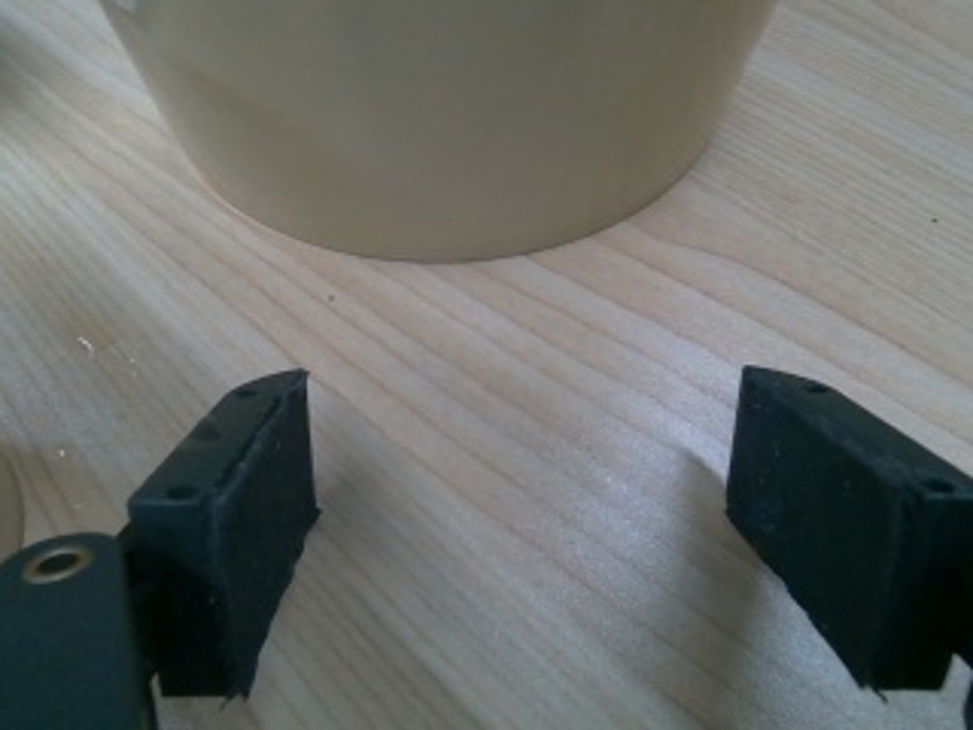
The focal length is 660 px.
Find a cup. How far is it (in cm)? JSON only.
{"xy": [430, 129], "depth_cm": 10.2}
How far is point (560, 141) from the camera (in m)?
0.11
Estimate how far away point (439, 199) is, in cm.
11.5
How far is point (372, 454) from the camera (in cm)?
11.0
